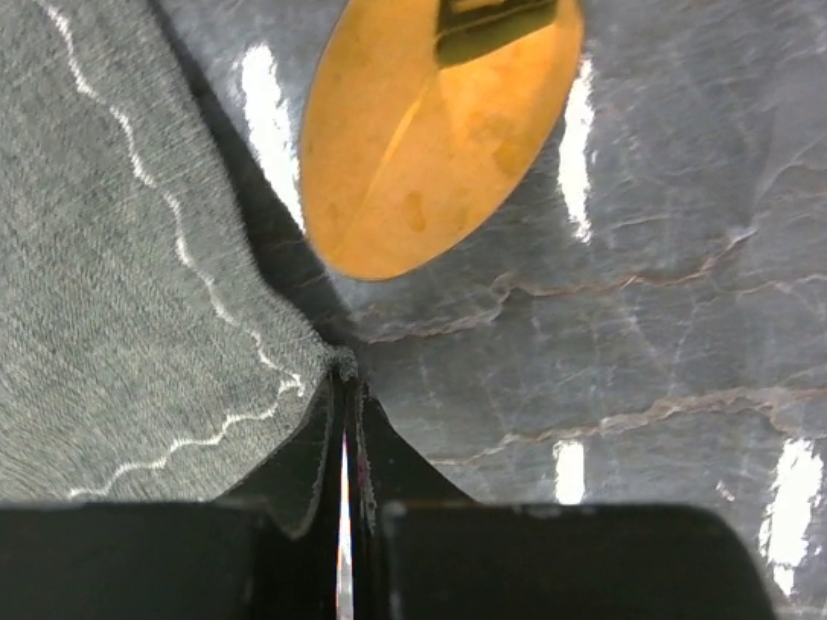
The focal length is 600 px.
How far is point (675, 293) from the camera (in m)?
0.126
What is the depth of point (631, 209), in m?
0.119
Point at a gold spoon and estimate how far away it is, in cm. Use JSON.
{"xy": [447, 69], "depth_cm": 9.1}
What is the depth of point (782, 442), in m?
0.137
